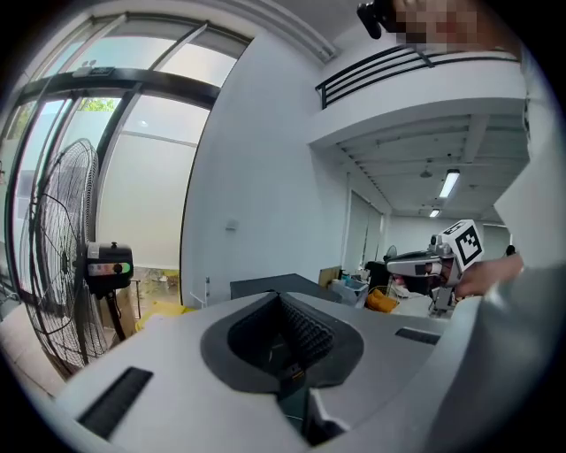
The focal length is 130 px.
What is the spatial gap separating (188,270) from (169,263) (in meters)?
0.345

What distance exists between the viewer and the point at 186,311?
2.477 ft

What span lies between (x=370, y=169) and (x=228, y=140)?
103.80 inches

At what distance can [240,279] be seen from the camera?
1135 mm

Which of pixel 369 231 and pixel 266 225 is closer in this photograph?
pixel 266 225

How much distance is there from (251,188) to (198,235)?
1.918 feet

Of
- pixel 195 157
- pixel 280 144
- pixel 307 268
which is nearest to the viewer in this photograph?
pixel 195 157

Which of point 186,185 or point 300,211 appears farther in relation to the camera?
point 300,211

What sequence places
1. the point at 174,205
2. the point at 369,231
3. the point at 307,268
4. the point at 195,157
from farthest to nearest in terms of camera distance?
the point at 369,231
the point at 307,268
the point at 174,205
the point at 195,157

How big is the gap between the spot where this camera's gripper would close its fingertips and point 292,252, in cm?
139.5

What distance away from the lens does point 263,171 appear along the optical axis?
1.195m

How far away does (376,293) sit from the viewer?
190.3 centimetres

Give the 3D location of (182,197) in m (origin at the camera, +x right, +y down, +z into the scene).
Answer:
(-0.898, -0.276, 1.047)

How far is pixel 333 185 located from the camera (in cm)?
192.9

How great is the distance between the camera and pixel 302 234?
5.141ft

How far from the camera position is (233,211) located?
1062 mm

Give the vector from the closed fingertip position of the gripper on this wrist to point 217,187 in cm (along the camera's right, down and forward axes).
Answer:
(-50.6, -37.2, 85.1)

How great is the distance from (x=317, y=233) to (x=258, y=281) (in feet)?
3.569

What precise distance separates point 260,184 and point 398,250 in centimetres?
606.9

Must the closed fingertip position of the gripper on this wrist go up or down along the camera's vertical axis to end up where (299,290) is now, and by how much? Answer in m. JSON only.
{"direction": "down", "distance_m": 0.366}

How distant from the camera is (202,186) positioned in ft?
2.917

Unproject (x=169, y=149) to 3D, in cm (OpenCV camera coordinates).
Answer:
(-104.4, -73.8, 92.5)

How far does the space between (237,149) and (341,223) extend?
1.897m

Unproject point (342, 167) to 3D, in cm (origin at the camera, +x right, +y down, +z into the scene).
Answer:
(106.4, -104.7, 208.8)

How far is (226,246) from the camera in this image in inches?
41.18

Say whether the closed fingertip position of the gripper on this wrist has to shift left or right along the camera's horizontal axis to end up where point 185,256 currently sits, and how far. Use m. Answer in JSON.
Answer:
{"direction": "left", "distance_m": 0.711}

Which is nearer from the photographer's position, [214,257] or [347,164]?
[214,257]
